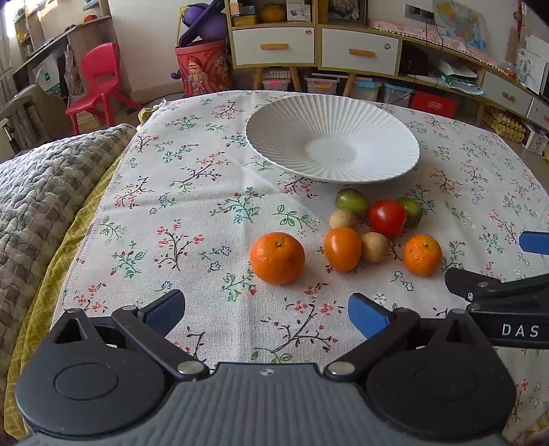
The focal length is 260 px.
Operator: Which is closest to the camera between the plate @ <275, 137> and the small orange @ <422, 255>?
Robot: The small orange.
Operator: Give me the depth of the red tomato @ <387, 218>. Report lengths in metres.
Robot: Its depth is about 0.210 m.
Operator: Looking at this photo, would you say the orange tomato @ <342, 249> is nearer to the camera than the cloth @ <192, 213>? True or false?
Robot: true
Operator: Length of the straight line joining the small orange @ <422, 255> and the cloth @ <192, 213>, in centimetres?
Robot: It comes to 22.2 cm.
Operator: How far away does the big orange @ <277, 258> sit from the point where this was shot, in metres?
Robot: Roughly 0.184 m.
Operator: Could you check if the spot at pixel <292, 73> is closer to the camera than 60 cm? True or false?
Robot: false
